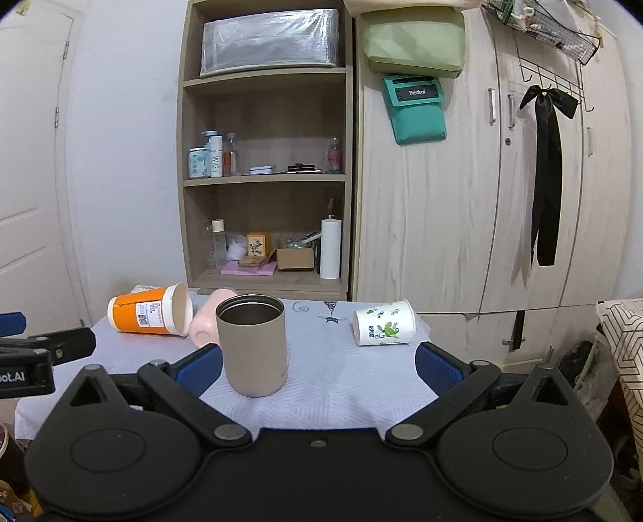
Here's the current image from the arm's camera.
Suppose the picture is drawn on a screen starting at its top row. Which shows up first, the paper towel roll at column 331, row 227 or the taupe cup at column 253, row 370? The paper towel roll.
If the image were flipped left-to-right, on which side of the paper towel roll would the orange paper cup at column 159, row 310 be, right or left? Right.
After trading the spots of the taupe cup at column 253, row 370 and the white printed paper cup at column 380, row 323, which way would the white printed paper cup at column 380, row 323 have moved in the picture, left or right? Left.
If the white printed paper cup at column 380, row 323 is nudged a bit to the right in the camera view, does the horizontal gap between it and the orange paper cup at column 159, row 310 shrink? No.
